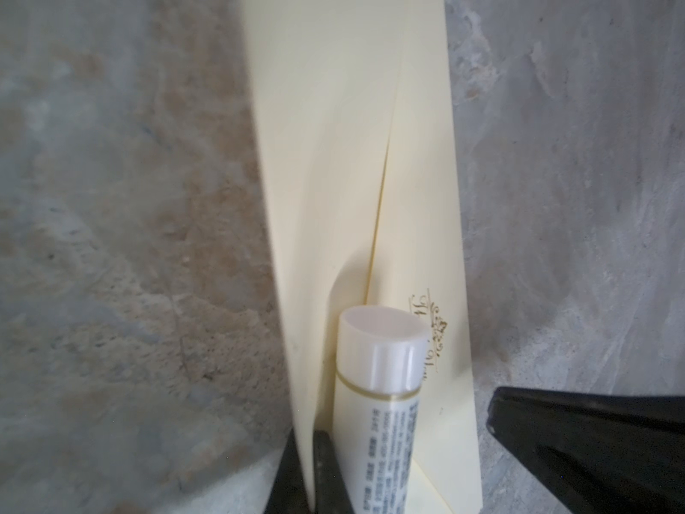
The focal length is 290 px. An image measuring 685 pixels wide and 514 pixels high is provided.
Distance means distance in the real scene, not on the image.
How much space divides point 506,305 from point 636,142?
122 mm

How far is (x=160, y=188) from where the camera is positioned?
6.6 cm

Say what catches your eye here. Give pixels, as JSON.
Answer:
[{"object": "envelope", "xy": [326, 177]}]

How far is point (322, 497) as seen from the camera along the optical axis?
6.1 centimetres

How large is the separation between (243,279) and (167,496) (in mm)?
64

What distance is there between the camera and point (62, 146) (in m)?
0.06

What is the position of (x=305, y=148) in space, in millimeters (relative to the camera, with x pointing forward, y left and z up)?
(84, 11, 29)

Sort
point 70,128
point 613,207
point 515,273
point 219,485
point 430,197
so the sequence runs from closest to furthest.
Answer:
point 70,128 < point 219,485 < point 430,197 < point 515,273 < point 613,207

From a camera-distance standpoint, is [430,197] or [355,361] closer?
[355,361]

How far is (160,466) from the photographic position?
2.87 inches

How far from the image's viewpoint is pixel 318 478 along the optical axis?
6.7cm

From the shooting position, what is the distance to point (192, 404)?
7.5cm

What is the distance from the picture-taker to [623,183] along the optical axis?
189mm

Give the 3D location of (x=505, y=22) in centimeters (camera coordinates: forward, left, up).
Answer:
(12.2, -5.9, 8.1)

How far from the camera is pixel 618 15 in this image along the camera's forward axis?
0.525 ft

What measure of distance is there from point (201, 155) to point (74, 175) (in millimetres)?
28

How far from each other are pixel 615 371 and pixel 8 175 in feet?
1.06

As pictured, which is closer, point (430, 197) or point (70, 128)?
point (70, 128)
